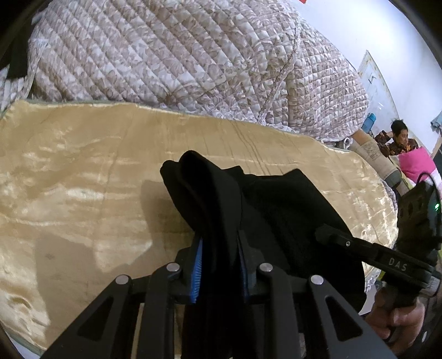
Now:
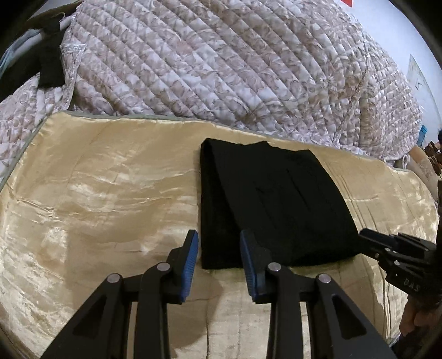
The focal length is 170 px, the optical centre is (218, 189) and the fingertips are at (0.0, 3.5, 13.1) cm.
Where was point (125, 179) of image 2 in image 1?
[62, 152]
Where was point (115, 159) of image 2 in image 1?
[56, 138]
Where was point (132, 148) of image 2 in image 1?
[70, 128]
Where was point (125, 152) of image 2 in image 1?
[64, 132]
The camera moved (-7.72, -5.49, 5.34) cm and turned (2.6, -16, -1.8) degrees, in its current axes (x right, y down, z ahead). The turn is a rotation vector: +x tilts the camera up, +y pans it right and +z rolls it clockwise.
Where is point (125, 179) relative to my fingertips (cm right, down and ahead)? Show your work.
In image 1: (62, 152)
Lens distortion: too large to triangulate
Depth by eye ≈ 21.8 cm
Right of the camera ≈ -13.3 cm
Down from the camera ≈ -1.4 cm
From the fingertips = (right, down, depth) - fingertips = (-13.3, -1.4, 21.8) - (0.0, 3.5, 13.1) = (-13.3, -4.9, 8.7) cm
Between the fingers? no
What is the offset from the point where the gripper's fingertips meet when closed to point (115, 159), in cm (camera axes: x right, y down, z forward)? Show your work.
In image 1: (56, 138)
Lens distortion: too large to triangulate
Depth by eye ≈ 23.4 cm
Right of the camera ≈ -16.5 cm
Down from the camera ≈ -4.8 cm
From the fingertips = (right, down, depth) - fingertips = (-16.5, -4.8, 23.4) - (0.0, 3.5, 13.1) = (-16.5, -8.3, 10.3) cm
Between the fingers? no
